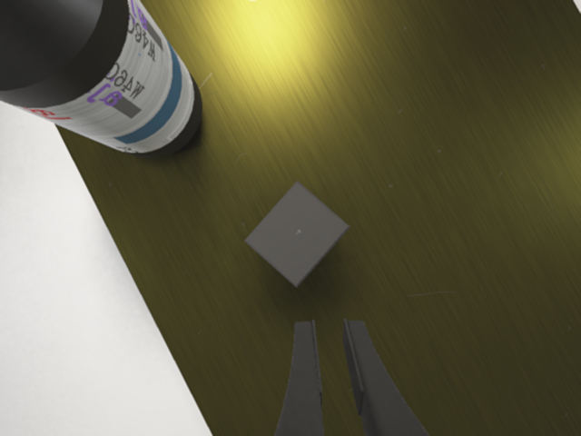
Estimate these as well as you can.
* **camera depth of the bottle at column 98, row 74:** 9.5 cm
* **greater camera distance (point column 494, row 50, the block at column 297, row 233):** point column 494, row 50
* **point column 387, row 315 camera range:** 17.1 cm
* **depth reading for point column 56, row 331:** 17.7 cm
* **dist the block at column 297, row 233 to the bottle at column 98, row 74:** 8.9 cm
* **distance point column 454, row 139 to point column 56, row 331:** 25.8 cm
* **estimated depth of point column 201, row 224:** 17.4 cm
